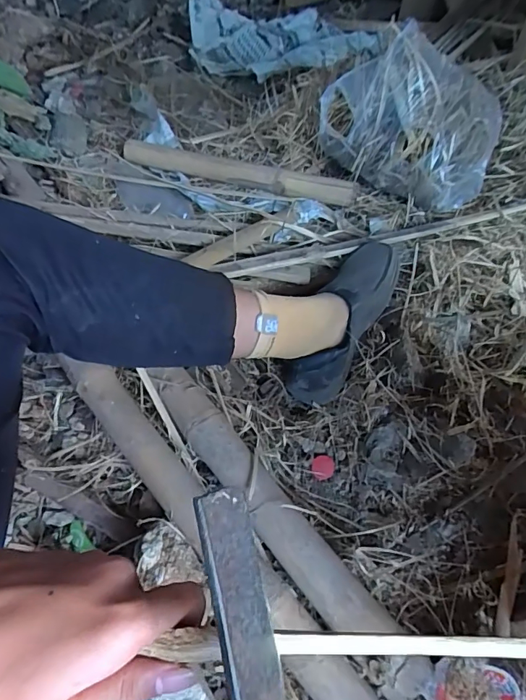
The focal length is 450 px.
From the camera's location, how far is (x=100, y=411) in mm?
551

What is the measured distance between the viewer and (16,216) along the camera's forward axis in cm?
39.6

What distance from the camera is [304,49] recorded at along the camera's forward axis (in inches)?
42.27

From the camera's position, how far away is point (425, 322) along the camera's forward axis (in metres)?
0.678

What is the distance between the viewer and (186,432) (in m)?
0.546

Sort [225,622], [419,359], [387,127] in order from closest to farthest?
1. [225,622]
2. [419,359]
3. [387,127]

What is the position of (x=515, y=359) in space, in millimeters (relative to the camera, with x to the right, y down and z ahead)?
(365, 14, 658)

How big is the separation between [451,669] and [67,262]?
0.521m

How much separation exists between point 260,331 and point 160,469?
7.70 inches

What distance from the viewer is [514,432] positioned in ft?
2.010

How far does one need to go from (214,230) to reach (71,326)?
370 mm

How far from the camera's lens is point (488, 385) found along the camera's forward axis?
64.5cm

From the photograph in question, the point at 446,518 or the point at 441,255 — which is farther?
the point at 441,255

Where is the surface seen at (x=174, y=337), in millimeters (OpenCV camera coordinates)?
(-94, -13, 479)

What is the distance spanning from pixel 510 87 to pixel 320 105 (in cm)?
43.8

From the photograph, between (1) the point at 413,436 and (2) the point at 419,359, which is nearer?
(1) the point at 413,436

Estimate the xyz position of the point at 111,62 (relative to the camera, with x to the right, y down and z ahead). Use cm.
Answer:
(-36.7, -69.5, 110.0)

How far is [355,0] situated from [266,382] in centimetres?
127.4

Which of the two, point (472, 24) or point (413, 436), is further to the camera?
point (472, 24)

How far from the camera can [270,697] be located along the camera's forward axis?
18.2 cm

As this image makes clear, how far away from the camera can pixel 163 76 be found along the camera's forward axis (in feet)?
3.709

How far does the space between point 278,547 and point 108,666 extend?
304 millimetres

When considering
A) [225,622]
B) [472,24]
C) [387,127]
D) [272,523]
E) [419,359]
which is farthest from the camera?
[472,24]
